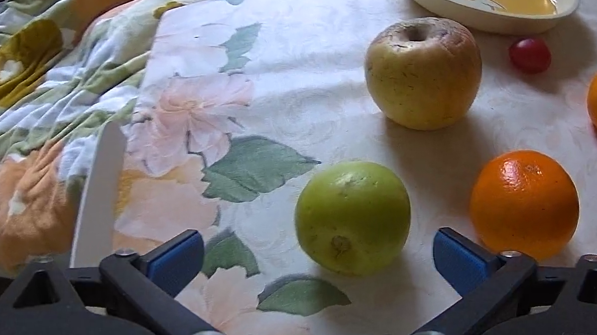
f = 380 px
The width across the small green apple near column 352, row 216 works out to 5.0 cm.
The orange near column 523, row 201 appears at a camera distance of 14.6 cm.
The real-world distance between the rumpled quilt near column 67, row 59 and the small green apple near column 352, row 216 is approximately 80.3 cm.
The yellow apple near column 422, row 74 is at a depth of 18.4 cm.
